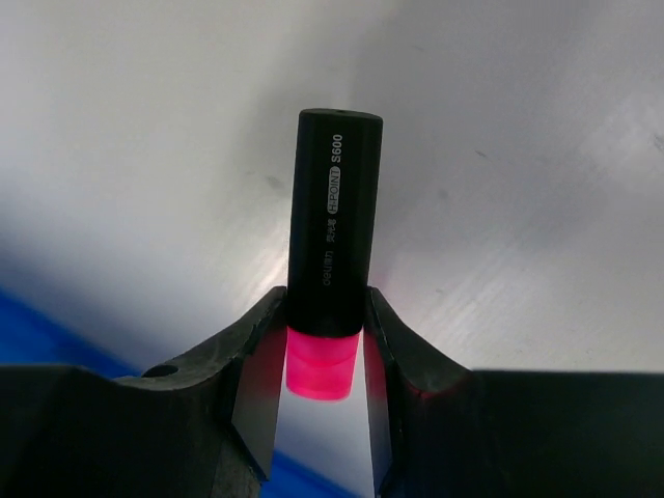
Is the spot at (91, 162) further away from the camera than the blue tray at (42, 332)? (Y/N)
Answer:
N
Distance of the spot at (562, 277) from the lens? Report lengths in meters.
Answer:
0.159 m
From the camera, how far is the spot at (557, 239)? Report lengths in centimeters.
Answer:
15.4 cm
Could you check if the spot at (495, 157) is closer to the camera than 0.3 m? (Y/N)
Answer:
Y
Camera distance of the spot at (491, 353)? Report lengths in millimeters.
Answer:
177 mm
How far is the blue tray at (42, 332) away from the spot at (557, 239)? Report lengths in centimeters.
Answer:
24.3 cm
